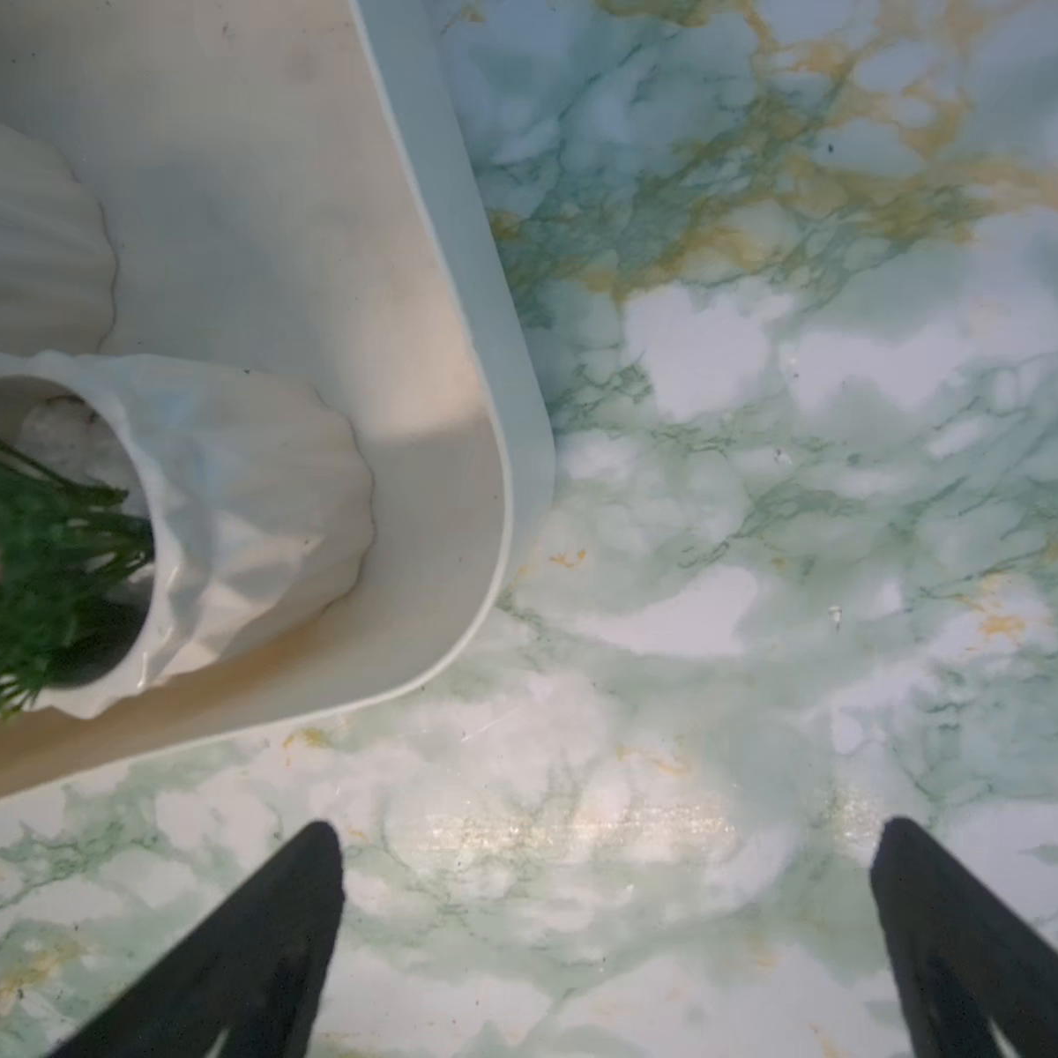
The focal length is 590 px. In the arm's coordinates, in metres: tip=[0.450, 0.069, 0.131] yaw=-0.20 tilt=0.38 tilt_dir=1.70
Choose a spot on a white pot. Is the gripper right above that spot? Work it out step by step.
White pot: at (254, 523)
Going straight down, the gripper lands at: (636, 632)
Error right in the picture ≈ -0.101 m
Error up in the picture ≈ 0.042 m
Picture right, in the arm's axes = (cos(yaw), sin(yaw)) = (cos(-0.20), sin(-0.20)) = (0.980, -0.199)
Picture up, in the arm's axes = (-sin(yaw), cos(yaw)) = (0.199, 0.980)
Move = error right * picture right + error up * picture up = -0.101 * (0.980, -0.199) + 0.042 * (0.199, 0.980) = (-0.091, 0.061) m
Goal = tip + move = (0.450, 0.069) + (-0.091, 0.061) = (0.359, 0.130) m
Length of the move = sqrt((-0.091)^2 + 0.061^2) = 0.110 m
Lined up (within 0.02 m)? 0.110 >= 0.02, so no
